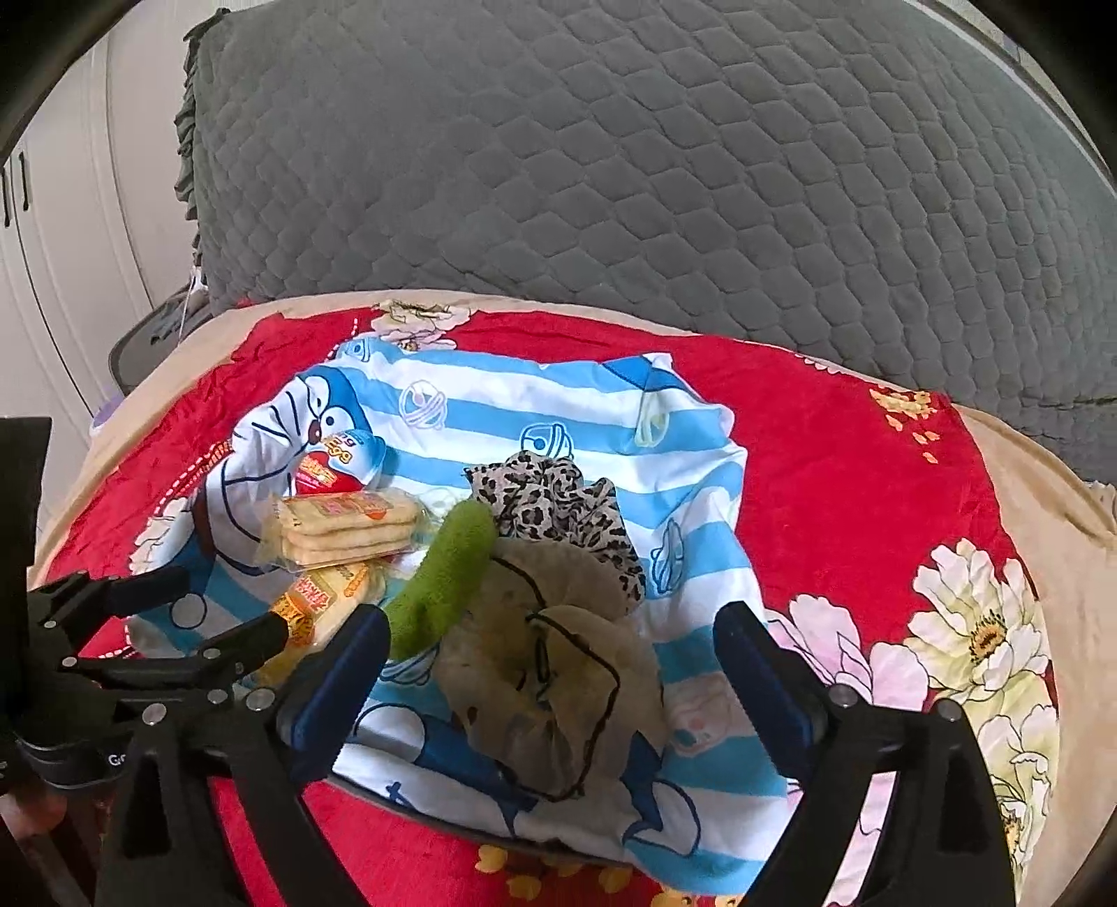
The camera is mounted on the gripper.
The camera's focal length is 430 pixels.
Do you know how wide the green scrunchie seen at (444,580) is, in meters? 0.025 meters.
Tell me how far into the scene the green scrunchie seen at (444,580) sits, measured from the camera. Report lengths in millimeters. 162 millimeters.
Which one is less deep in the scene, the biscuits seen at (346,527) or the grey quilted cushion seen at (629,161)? The biscuits.
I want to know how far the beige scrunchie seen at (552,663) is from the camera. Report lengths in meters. 0.159 meters.
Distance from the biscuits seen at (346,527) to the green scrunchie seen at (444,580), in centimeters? 6.7 centimeters.
